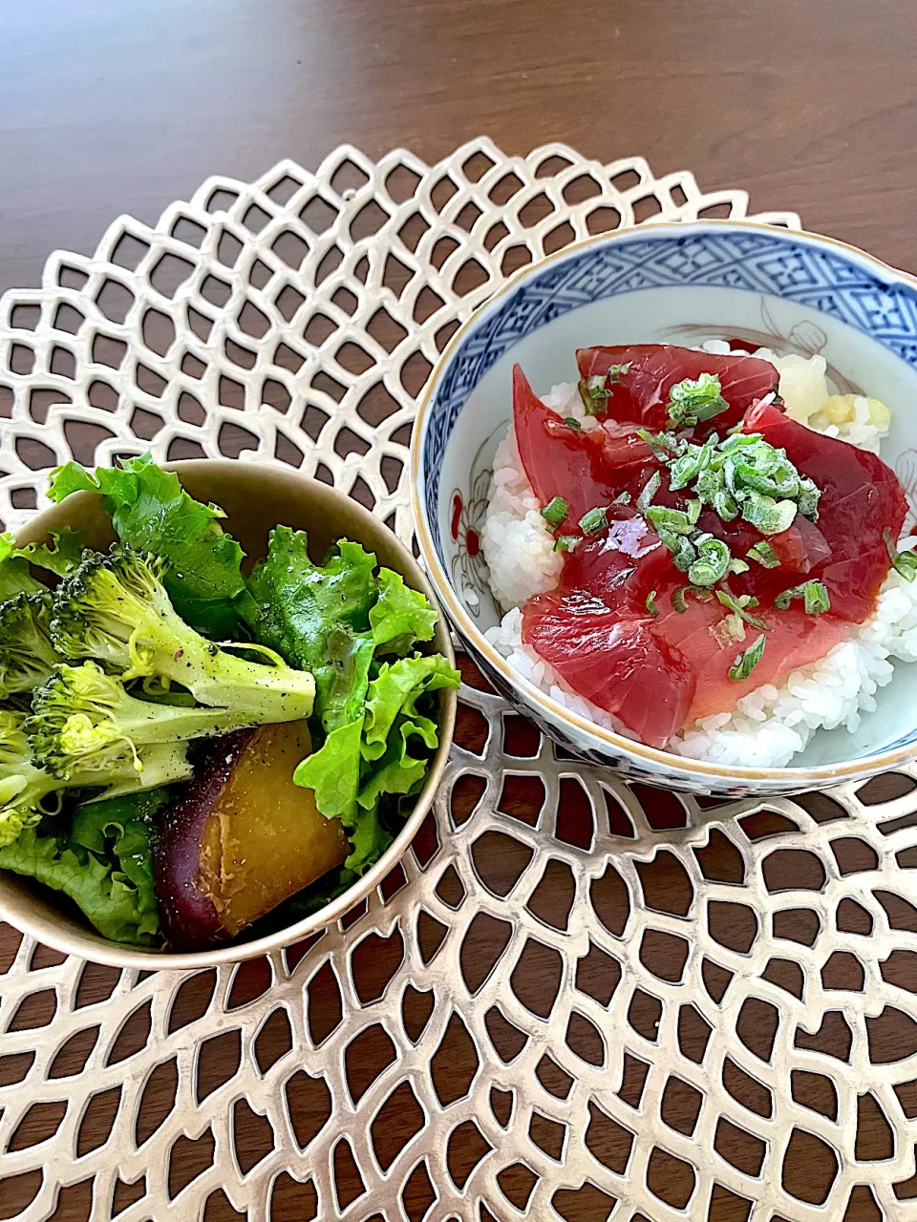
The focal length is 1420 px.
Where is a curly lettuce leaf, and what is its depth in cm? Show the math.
Pixel: (353, 679)
Edge pixels: (302, 532), (390, 840)
Apparent span = sqrt((390 - 302)^2 + (840 - 532)^2) = 320 px
Real span ≈ 6.8 cm
Depth = focal length * real span / apparent span = 1420 * 6.8 / 320 = 30.2 cm
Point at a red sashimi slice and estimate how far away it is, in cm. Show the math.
Pixel: (671, 370)
Edge pixels: (581, 375), (777, 388)
Apparent span = sqrt((777 - 581)^2 + (388 - 375)^2) = 196 px
Real span ≈ 4.8 cm
Depth = focal length * real span / apparent span = 1420 * 4.8 / 196 = 34.8 cm
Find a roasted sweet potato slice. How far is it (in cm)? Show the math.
Pixel: (241, 838)
Edge pixels: (180, 948), (305, 724)
Apparent span = sqrt((305 - 180)^2 + (948 - 724)^2) = 257 px
Real span ≈ 5.3 cm
Depth = focal length * real span / apparent span = 1420 * 5.3 / 257 = 29.3 cm
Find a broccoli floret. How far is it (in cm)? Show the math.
Pixel: (164, 642)
Edge pixels: (59, 585), (306, 715)
Apparent span = sqrt((306 - 59)^2 + (715 - 585)^2) = 279 px
Real span ≈ 5.7 cm
Depth = focal length * real span / apparent span = 1420 * 5.7 / 279 = 29.0 cm
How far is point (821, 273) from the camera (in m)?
0.355
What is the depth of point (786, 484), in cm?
32.2
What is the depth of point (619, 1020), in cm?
32.0
